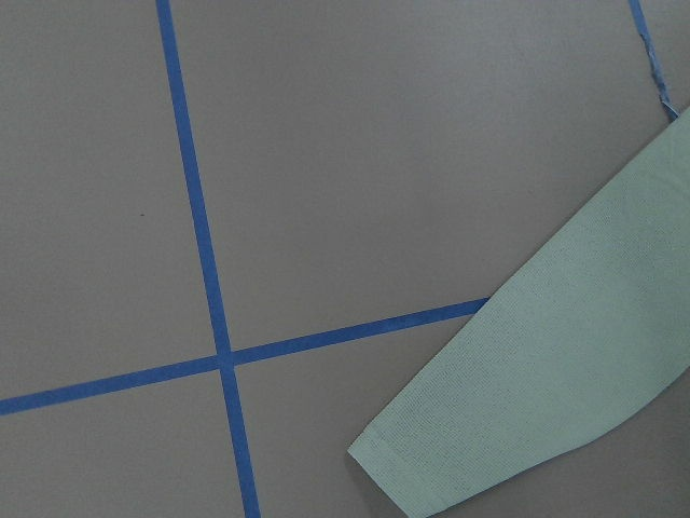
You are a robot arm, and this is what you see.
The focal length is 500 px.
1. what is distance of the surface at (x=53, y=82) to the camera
36.5 cm
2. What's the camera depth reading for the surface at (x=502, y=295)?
38.6 cm
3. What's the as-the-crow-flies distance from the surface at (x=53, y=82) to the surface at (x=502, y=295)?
37.0 cm
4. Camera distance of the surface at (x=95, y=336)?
34.5 cm
